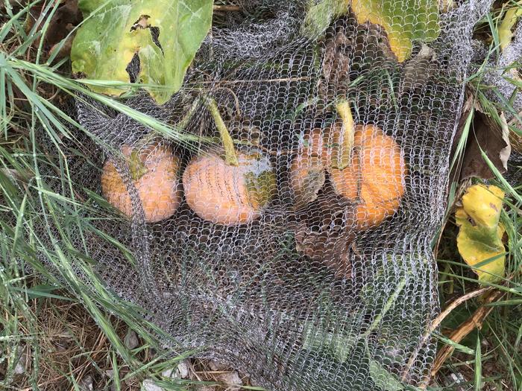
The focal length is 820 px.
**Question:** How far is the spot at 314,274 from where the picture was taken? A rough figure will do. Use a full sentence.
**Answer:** The estimated depth of the spot at 314,274 from the camera is 117 centimetres.

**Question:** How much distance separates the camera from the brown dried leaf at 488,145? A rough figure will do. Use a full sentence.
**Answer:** From where the picture was taken, the brown dried leaf at 488,145 is about 118 centimetres away.

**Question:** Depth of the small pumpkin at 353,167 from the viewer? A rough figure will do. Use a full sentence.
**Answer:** Seen from the camera, the small pumpkin at 353,167 lies at a depth of 111 centimetres.

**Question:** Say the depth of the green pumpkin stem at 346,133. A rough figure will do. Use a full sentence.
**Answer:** The estimated depth of the green pumpkin stem at 346,133 from the camera is 111 centimetres.

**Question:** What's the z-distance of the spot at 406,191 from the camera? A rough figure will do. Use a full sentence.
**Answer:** The estimated depth of the spot at 406,191 from the camera is 112 centimetres.

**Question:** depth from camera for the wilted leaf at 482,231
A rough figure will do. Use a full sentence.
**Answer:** The depth at the wilted leaf at 482,231 is 122 centimetres.

